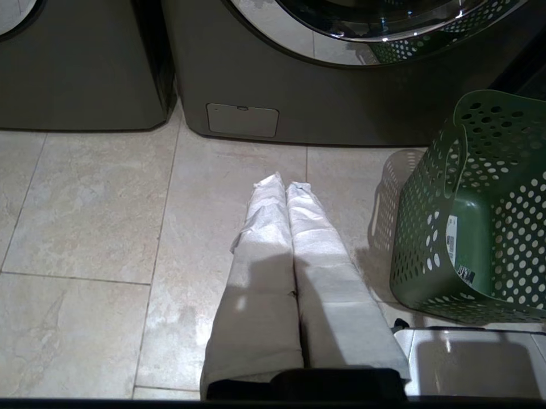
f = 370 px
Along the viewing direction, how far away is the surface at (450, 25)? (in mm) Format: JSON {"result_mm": 618}
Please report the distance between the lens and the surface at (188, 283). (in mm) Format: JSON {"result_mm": 829}
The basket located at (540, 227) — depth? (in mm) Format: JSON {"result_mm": 763}
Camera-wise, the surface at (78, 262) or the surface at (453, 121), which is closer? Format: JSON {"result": "surface at (453, 121)"}
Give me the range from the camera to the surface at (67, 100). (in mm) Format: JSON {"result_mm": 822}
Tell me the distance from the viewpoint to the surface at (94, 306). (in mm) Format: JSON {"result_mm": 791}
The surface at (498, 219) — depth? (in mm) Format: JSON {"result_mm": 887}
